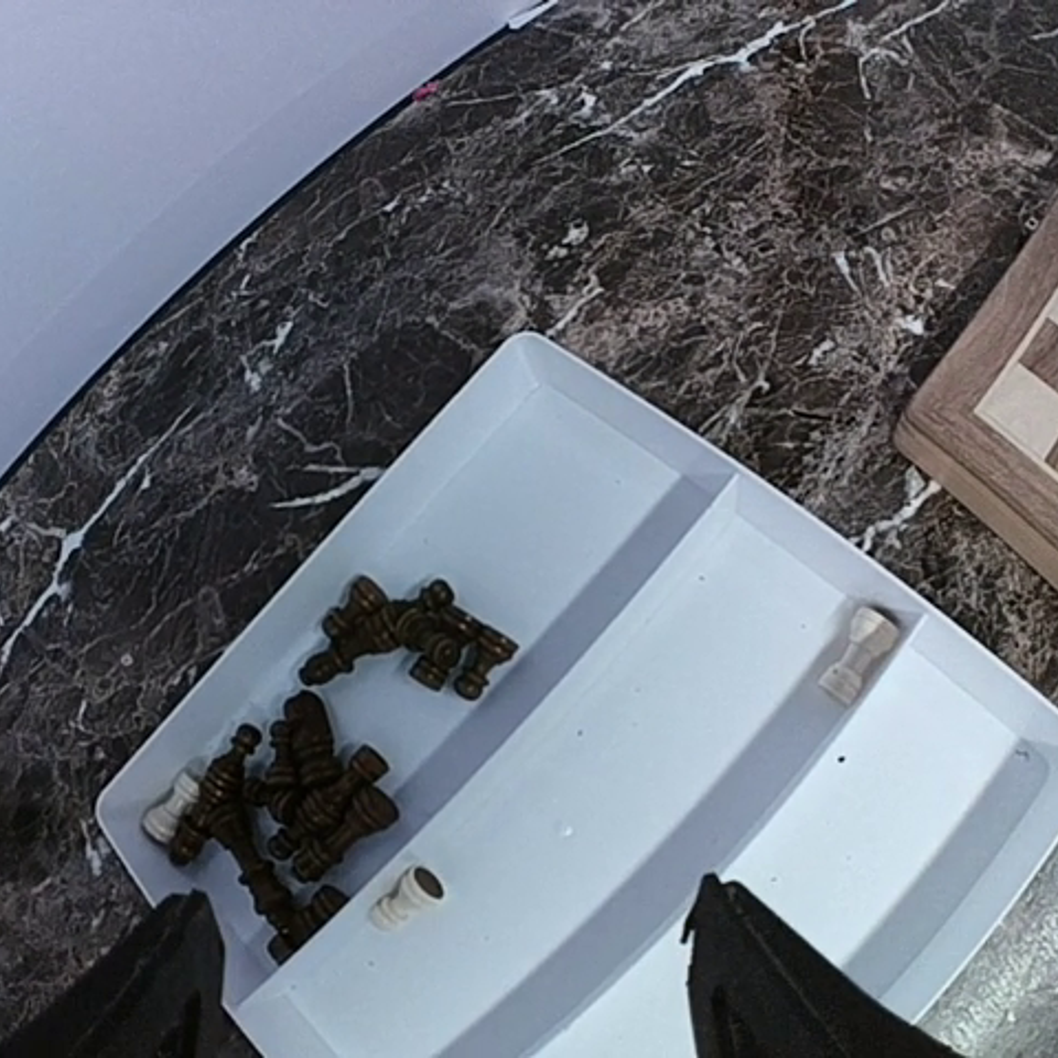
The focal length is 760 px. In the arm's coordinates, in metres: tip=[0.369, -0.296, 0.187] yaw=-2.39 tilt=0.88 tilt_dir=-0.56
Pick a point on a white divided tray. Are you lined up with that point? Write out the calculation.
White divided tray: pixel (660, 743)
Spot straight below the gripper: (599, 876)
Offset right in the picture ~ 0.023 m
Offset up in the picture ~ 0.045 m
Picture right, in the arm's axes = (cos(yaw), sin(yaw)) = (cos(-2.39), sin(-2.39)) = (-0.731, -0.683)
Picture up, in the arm's axes = (-sin(yaw), cos(yaw)) = (0.683, -0.731)
Move = offset right * picture right + offset up * picture up = 0.023 * (-0.731, -0.683) + 0.045 * (0.683, -0.731) = (0.014, -0.049) m
Goal = tip + move = (0.369, -0.296) + (0.014, -0.049) = (0.383, -0.345) m
Length of the move = sqrt(0.014**2 + (-0.049)**2) = 0.051 m
Lined up (within 0.02 m)? 0.051 >= 0.02, so no
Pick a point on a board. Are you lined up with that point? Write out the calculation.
Board: pixel (1037, 419)
Spot straight below the gripper: (599, 876)
Offset right in the picture ~ 0.186 m
Offset up in the picture ~ 0.137 m
Picture right, in the arm's axes = (cos(yaw), sin(yaw)) = (cos(-2.39), sin(-2.39)) = (-0.731, -0.683)
Picture up, in the arm's axes = (-sin(yaw), cos(yaw)) = (0.683, -0.731)
Move = offset right * picture right + offset up * picture up = 0.186 * (-0.731, -0.683) + 0.137 * (0.683, -0.731) = (-0.042, -0.227) m
Goal = tip + move = (0.369, -0.296) + (-0.042, -0.227) = (0.327, -0.523) m
Length of the move = sqrt((-0.042)**2 + (-0.227)**2) = 0.231 m
Lined up (within 0.02 m)? 0.231 >= 0.02, so no
